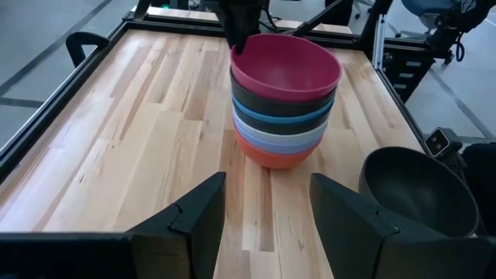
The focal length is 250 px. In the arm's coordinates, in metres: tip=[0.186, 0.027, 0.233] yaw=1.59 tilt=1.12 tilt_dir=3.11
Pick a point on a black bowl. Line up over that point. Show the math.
Black bowl: at (256, 98)
Where the gripper would land: below the image
Gap right in the image ≈ 0.006 m
Gap up in the image ≈ 0.190 m
Image right, in the arm's axes = (cos(yaw), sin(yaw)) = (cos(1.59), sin(1.59)) = (-0.019, 1.000)
Image up, in the arm's axes = (-sin(yaw), cos(yaw)) = (-1.000, -0.019)
Move = gap right × image right + gap up × image up = 0.006 × (-0.019, 1.000) + 0.190 × (-1.000, -0.019) = (-0.190, 0.002) m
Goal = tip + move = (0.186, 0.027) + (-0.190, 0.002) = (-0.004, 0.029) m
Distance to move = √((-0.190)² + 0.002²) = 0.190 m
Lined up before the move (within 0.02 m)? 0.190 ≥ 0.02, so no
